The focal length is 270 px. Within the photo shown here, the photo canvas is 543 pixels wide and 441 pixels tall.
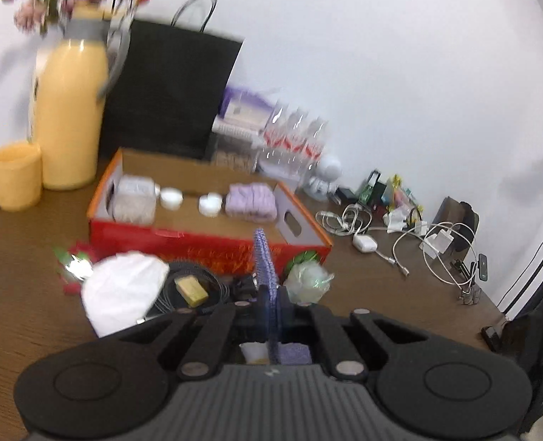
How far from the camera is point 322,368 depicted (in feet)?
0.194

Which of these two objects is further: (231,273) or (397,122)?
(397,122)

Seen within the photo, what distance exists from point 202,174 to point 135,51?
12.06 inches

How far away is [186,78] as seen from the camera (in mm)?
465

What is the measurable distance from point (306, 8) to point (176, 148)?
483 millimetres

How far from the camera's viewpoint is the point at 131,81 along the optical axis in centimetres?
43.1

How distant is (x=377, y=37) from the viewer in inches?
23.01

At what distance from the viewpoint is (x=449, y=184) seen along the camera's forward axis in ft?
3.259

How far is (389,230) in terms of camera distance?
0.749 meters

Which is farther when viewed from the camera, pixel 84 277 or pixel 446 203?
pixel 446 203

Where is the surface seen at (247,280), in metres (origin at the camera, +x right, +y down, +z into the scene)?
(-0.031, 0.077, 0.333)

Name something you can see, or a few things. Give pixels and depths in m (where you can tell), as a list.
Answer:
- black paper bag (169,89): 0.467 m
- yellow mug (16,174)
- thin purple cloth (263,252)
- open red cardboard box (204,245): 0.297 m
- yellow flask (75,114): 0.303 m
- white bag (122,291): 0.214 m

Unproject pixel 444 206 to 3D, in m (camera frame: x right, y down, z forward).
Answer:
(0.804, -0.069, 1.043)

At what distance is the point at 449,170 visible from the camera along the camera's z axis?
37.28 inches

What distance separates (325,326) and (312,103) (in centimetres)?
69.0

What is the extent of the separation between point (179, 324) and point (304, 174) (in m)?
0.704

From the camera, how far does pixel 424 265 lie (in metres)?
0.647
